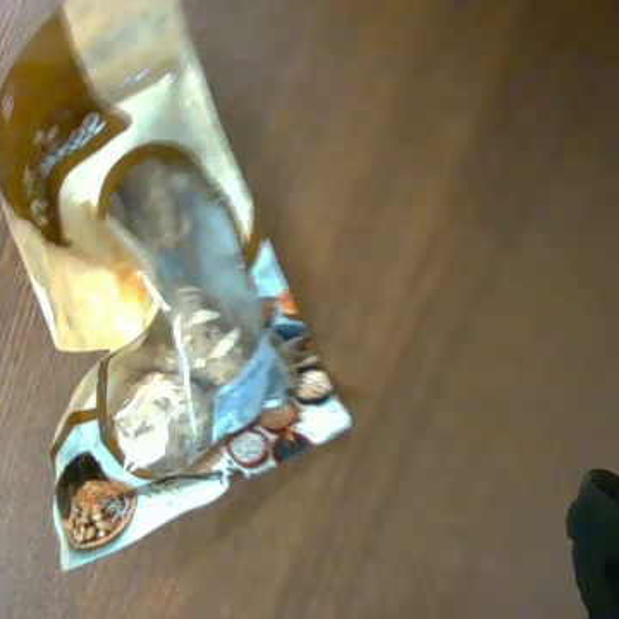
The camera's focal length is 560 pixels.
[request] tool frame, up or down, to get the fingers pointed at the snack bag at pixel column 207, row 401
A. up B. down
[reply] B
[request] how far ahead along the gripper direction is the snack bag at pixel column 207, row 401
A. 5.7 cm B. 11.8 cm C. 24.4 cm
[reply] B
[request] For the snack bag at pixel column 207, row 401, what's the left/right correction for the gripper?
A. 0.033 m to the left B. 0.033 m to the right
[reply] A
